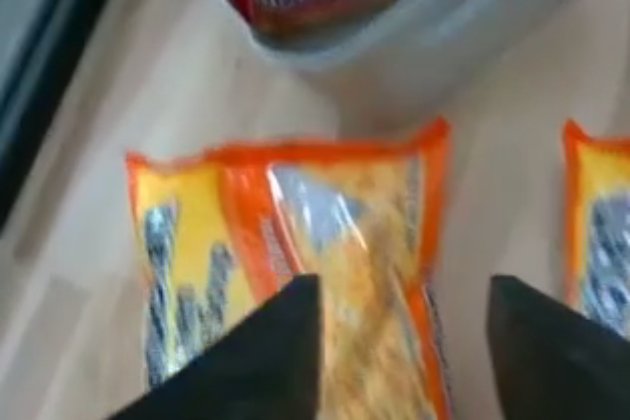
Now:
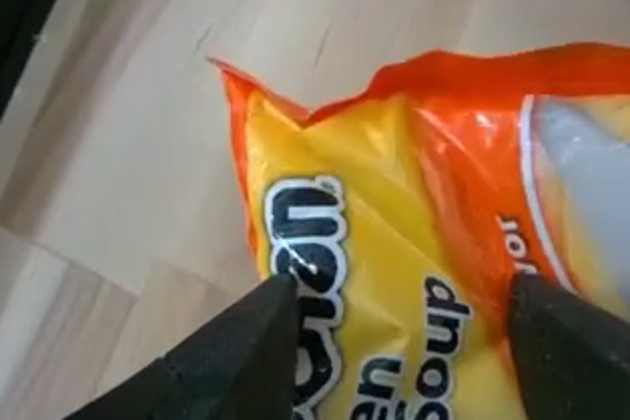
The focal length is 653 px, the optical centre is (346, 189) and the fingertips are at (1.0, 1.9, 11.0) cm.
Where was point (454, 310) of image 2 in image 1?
[226, 260]
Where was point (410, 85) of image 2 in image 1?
[221, 158]
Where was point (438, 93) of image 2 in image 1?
[233, 162]
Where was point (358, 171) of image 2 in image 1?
[184, 203]
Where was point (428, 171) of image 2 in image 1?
[225, 198]
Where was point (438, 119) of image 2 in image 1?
[232, 173]
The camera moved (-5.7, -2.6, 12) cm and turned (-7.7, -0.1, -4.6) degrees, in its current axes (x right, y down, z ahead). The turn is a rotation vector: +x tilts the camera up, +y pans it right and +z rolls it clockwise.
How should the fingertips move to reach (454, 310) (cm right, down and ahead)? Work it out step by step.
Same point in image 1: (226, 260)
Lens distortion: small
Without the rotation = (226, 260) rotated by (7.7, 0.1, 4.6) degrees = (226, 162)
Shift in x = 226 - 454 = -228 px
Pixels from centre = 226 - 346 = -120 px
Depth = (focal length × move right - pixels from centre × move ahead) / shift = (653 × (-5.7) - (-120) × 12) / (-228) = (-3722.1 - (-1440)) / (-228) = -2282.1 / (-228) = 10.0 cm
Right of the camera = (x - centre x) × depth / focal length = (454 - 346) × 10.0 / 653 = 1.7 cm
Down from the camera = (y - centre y) × depth / focal length = (310 - 189) × 10.0 / 653 = 1.9 cm
Offset = (right, down, depth) - fingertips = (1.7, 1.9, 10.0) - (1.0, 1.9, 11.0) = (0.7, 0.0, -1.0) cm
If I closed now, would that point be between the fingertips? yes
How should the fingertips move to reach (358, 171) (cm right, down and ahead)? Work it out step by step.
Same point in image 1: (184, 203)
Lens distortion: small
Without the rotation = (184, 203) rotated by (7.7, 0.1, 4.6) degrees = (187, 102)
Shift in x = 187 - 358 = -171 px
Pixels from centre = 187 - 346 = -159 px
Depth = (focal length × move right - pixels from centre × move ahead) / shift = (653 × (-5.7) - (-159) × 12) / (-171) = (-3722.1 - (-1908)) / (-171) = -1814.1 / (-171) = 10.6 cm
Right of the camera = (x - centre x) × depth / focal length = (358 - 346) × 10.6 / 653 = 0.2 cm
Down from the camera = (y - centre y) × depth / focal length = (171 - 189) × 10.6 / 653 = -0.3 cm
Offset = (right, down, depth) - fingertips = (0.2, -0.3, 10.6) - (1.0, 1.9, 11.0) = (-0.8, -2.2, -0.4) cm
If I closed now, would that point be between the fingertips? no
